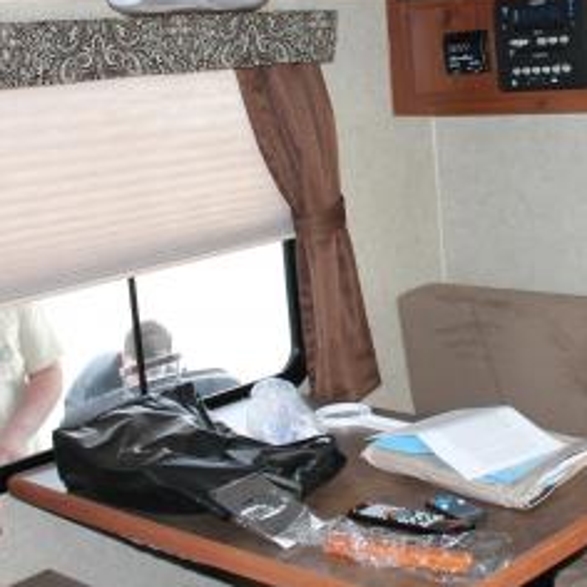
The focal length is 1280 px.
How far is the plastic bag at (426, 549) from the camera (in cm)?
217.6
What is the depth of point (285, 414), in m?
2.848
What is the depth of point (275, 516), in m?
2.342
